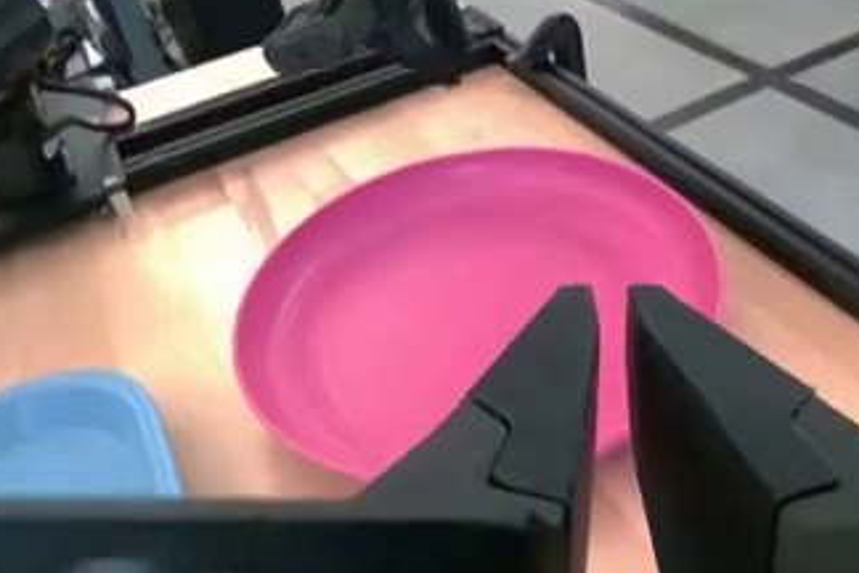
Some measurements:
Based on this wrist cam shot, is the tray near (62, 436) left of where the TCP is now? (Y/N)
Y.
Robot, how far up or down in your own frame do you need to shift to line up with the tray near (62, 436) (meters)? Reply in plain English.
You need 0.21 metres down.
